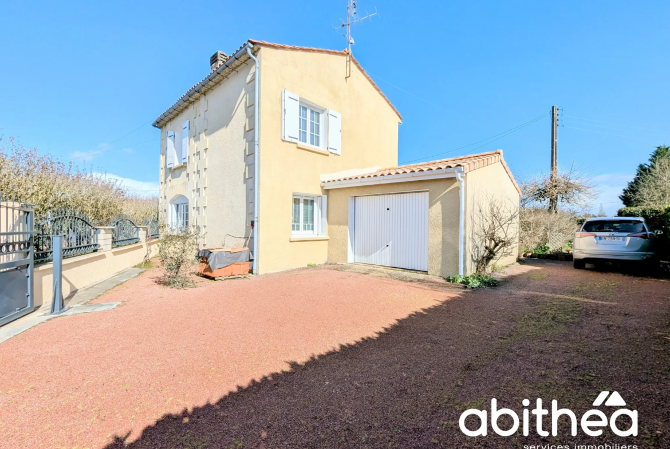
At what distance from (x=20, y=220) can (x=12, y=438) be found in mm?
4513

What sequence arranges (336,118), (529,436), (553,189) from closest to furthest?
(529,436), (336,118), (553,189)

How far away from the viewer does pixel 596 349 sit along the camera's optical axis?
365cm

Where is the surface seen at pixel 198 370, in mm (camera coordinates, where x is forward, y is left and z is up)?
(3254, 1515, -1619)

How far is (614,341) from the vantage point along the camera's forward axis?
390 centimetres

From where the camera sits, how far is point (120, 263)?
9250 millimetres

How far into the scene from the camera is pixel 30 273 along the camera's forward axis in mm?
5062

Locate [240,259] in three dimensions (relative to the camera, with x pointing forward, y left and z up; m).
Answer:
(8.45, 2.73, -1.01)

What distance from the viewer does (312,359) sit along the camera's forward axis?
139 inches

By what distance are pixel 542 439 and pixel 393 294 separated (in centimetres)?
429

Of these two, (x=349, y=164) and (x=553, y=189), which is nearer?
(x=349, y=164)

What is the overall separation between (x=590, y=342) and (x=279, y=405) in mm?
4075

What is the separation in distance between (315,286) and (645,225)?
9.86m

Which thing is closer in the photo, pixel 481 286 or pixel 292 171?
pixel 481 286

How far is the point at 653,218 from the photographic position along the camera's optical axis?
1329 centimetres

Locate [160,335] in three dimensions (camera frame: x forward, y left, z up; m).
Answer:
(4.22, 2.52, -1.60)

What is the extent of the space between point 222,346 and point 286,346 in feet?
2.78

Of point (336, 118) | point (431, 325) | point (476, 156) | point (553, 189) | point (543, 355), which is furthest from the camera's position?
point (553, 189)

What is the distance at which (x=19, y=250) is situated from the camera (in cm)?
492

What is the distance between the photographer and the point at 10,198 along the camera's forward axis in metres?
7.46

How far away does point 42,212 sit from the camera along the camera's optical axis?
8.27 m

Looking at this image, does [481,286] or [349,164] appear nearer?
[481,286]

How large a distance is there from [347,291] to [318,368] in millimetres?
3434
